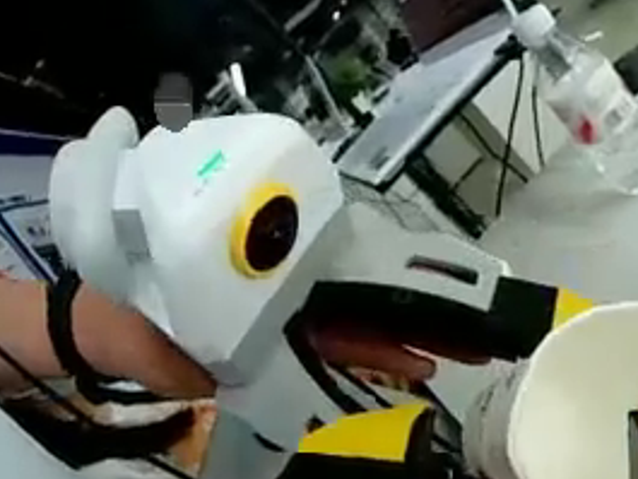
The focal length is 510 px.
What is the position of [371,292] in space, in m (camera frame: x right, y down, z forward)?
(0.019, 0.019, 0.183)

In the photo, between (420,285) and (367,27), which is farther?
(367,27)

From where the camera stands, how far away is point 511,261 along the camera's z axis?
0.46 meters

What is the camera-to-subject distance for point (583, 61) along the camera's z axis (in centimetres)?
32.1

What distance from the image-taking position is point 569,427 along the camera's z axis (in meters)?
0.11

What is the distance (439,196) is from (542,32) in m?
1.33

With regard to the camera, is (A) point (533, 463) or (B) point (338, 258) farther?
(B) point (338, 258)

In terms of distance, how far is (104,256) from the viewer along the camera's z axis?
136 mm

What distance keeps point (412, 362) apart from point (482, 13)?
48.1cm

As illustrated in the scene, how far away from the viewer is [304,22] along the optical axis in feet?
15.31

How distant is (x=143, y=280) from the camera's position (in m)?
0.14

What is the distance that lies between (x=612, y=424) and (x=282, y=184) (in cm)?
10.7

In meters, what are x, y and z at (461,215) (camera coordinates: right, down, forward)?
(0.470, -0.079, 1.640)

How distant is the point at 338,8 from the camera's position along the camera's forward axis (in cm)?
438.8

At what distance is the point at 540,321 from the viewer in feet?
0.52

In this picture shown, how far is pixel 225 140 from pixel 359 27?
4.43m

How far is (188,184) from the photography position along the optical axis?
0.444 feet

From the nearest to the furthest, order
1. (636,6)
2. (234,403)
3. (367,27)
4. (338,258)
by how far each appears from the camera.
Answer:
(234,403)
(338,258)
(636,6)
(367,27)

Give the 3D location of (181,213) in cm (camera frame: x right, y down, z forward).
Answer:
(-3.7, -0.6, 13.2)

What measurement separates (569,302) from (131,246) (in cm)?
14.1

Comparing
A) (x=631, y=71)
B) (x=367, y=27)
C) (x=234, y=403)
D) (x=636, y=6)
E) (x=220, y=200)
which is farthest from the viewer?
(x=367, y=27)

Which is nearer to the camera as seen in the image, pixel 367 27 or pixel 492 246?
pixel 492 246

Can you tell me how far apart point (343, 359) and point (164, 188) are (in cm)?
11.1
